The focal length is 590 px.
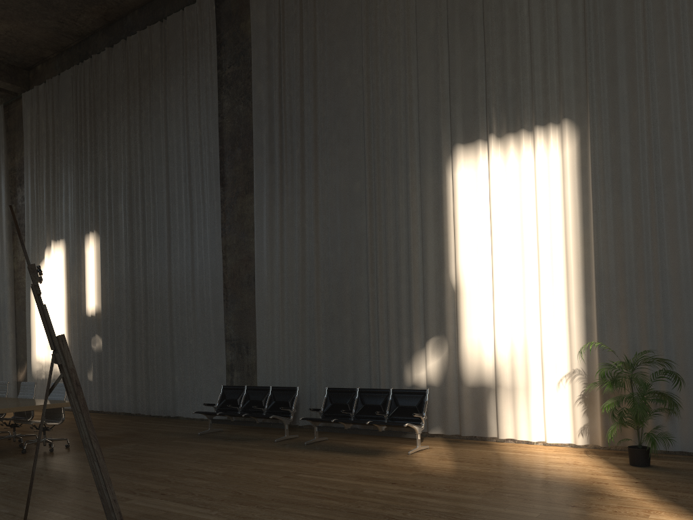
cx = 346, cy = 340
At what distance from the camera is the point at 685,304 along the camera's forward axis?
7207mm

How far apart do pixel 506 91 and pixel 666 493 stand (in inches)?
228

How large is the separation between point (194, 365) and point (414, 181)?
598 centimetres

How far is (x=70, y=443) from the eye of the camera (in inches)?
384

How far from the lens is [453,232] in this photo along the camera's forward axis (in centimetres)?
904

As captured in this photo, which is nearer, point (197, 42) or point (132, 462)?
point (132, 462)

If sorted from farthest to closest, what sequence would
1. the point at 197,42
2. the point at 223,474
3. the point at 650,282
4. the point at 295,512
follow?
1. the point at 197,42
2. the point at 650,282
3. the point at 223,474
4. the point at 295,512

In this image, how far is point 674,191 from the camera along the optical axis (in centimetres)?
726

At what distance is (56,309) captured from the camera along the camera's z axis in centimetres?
1545

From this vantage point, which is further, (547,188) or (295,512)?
(547,188)

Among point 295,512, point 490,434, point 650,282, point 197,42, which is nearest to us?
point 295,512

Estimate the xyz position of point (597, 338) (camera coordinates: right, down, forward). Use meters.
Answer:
(3.26, -0.02, 7.71)

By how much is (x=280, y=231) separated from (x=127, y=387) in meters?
5.63

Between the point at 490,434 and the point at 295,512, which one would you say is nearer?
the point at 295,512

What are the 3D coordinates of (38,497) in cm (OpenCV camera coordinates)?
(-315, 161, 608)

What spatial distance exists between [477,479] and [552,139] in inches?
188

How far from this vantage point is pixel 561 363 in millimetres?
8055

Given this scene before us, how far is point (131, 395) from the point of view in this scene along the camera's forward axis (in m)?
13.5

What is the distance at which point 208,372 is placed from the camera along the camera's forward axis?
12.1m

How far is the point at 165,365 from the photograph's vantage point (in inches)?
508

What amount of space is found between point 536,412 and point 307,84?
6.90 m

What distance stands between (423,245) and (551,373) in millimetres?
2722

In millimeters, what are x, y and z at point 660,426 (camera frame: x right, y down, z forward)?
(3900, 1064, 7379)
